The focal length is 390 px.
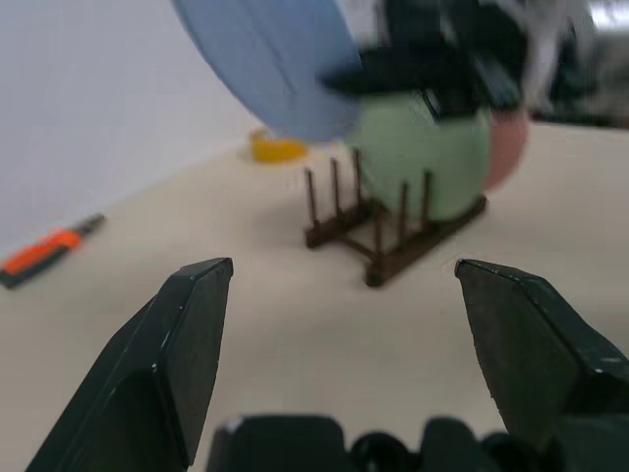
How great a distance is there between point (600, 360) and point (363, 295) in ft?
1.006

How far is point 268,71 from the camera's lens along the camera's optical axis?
244mm

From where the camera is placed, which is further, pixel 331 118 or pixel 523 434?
pixel 331 118

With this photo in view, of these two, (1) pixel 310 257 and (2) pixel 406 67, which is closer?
(2) pixel 406 67

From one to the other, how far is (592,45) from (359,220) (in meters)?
0.291

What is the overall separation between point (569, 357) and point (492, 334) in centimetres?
2.4

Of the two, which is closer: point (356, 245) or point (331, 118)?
point (331, 118)

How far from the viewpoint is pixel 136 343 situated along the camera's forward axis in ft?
0.208

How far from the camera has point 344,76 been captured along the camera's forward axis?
0.229m

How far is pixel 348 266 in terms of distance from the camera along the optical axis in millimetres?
403

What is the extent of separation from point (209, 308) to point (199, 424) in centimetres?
2.3

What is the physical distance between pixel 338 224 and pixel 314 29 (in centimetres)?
24.3

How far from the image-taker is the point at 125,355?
62 millimetres

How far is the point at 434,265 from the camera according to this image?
0.396 m

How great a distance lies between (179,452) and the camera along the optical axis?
0.225ft

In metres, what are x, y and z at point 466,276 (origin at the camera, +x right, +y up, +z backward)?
(0.040, -0.010, -0.101)

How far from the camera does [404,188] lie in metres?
0.368

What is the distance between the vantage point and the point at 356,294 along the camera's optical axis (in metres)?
0.368

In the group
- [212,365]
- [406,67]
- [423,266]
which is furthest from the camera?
[423,266]

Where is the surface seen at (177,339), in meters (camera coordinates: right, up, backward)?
(-0.023, -0.017, -0.065)

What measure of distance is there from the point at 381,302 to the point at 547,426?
0.290 m

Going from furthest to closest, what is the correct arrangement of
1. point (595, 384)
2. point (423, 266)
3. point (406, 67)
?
point (423, 266) > point (406, 67) > point (595, 384)

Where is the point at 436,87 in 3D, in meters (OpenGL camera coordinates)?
(0.068, 0.084, -0.215)
